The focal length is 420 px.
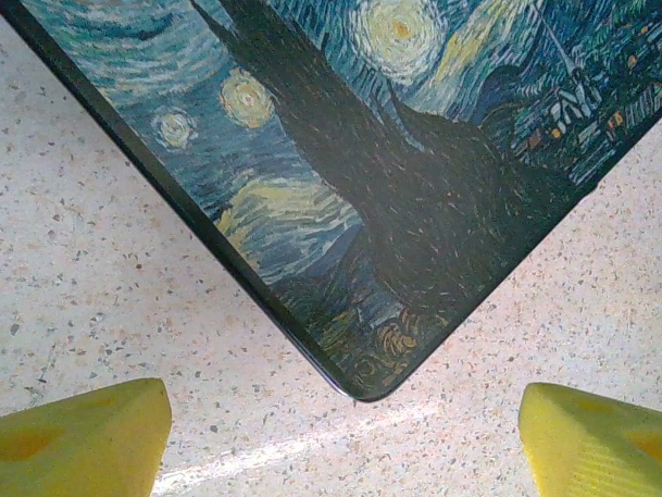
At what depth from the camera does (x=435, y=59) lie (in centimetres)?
13.5

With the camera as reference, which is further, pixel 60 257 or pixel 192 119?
pixel 60 257

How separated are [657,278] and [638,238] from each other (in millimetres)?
35

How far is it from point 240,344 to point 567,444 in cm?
15.8

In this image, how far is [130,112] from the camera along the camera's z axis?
0.357ft

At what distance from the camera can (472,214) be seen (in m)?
0.142

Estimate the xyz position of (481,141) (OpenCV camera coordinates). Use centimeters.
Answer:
(5.1, -3.6, 14.2)

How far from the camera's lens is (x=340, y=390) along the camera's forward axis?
5.19 inches

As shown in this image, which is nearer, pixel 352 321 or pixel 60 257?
pixel 352 321

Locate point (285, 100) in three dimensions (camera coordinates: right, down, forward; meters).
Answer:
(-0.013, -0.042, 0.121)

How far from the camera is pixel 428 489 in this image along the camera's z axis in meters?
0.245

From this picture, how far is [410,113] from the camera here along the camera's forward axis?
13.3 cm

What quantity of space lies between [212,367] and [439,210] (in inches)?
5.21

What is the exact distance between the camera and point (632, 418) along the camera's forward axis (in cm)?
7.1

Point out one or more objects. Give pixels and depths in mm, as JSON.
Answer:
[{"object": "box", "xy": [370, 195], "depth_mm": 130}]

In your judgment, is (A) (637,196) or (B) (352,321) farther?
(A) (637,196)

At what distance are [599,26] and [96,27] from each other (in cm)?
16.8

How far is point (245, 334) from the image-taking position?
0.207 meters
